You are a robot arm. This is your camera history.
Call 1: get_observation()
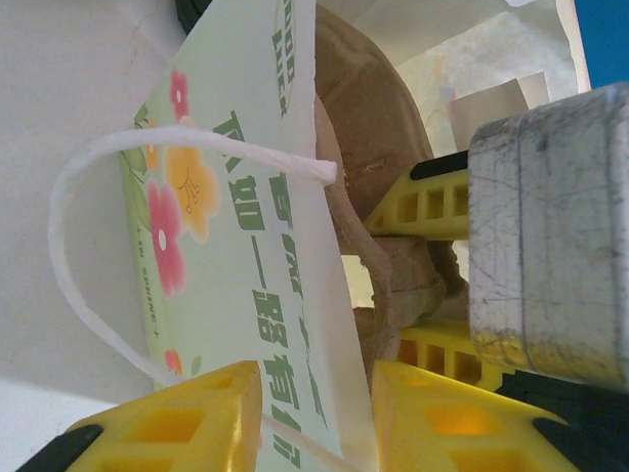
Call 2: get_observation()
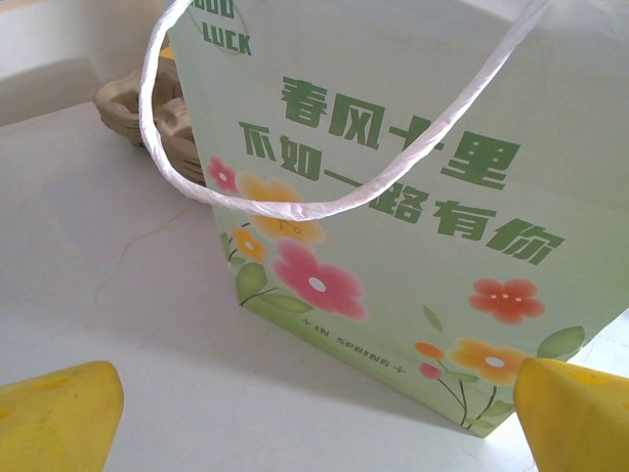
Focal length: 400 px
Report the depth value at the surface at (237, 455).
26.2 cm

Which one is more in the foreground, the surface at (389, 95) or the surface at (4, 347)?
the surface at (389, 95)

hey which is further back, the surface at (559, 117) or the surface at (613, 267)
the surface at (613, 267)

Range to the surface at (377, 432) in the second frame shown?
27.3 cm

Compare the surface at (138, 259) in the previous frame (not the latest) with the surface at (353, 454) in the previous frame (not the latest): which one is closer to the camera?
the surface at (353, 454) in the previous frame (not the latest)

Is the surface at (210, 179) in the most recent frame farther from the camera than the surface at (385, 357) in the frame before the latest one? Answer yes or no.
yes

